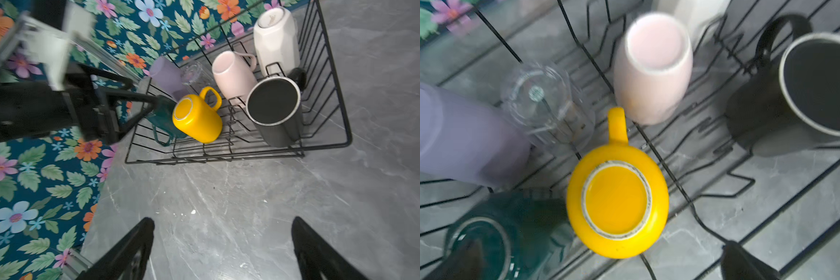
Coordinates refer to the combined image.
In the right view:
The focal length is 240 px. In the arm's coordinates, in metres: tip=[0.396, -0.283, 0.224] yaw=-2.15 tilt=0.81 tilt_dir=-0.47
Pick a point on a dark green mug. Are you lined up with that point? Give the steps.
Dark green mug: pixel (527, 223)
Spot straight below the gripper: (612, 235)
Error right in the image ≈ -0.064 m
Error up in the image ≈ 0.007 m
Image right, in the arm's axes = (cos(yaw), sin(yaw)) = (cos(-2.15), sin(-2.15)) = (-0.547, -0.837)
Image up, in the arm's axes = (-sin(yaw), cos(yaw)) = (0.837, -0.547)
Move = error right * image right + error up * image up = -0.064 * (-0.547, -0.837) + 0.007 * (0.837, -0.547) = (0.041, 0.050) m
Target = tip + move = (0.396, -0.283) + (0.041, 0.050) = (0.437, -0.233) m
Length of the move = sqrt(0.041^2 + 0.050^2) = 0.065 m
Lined up (within 0.02 m)? 0.065 >= 0.02, so no
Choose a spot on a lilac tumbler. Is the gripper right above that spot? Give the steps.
Lilac tumbler: pixel (444, 134)
Spot straight below the gripper: (612, 235)
Error right in the image ≈ -0.122 m
Error up in the image ≈ 0.066 m
Image right, in the arm's axes = (cos(yaw), sin(yaw)) = (cos(-2.15), sin(-2.15)) = (-0.547, -0.837)
Image up, in the arm's axes = (-sin(yaw), cos(yaw)) = (0.837, -0.547)
Move = error right * image right + error up * image up = -0.122 * (-0.547, -0.837) + 0.066 * (0.837, -0.547) = (0.122, 0.066) m
Target = tip + move = (0.396, -0.283) + (0.122, 0.066) = (0.518, -0.217) m
Length of the move = sqrt(0.122^2 + 0.066^2) = 0.139 m
Lined up (within 0.02 m)? 0.139 >= 0.02, so no
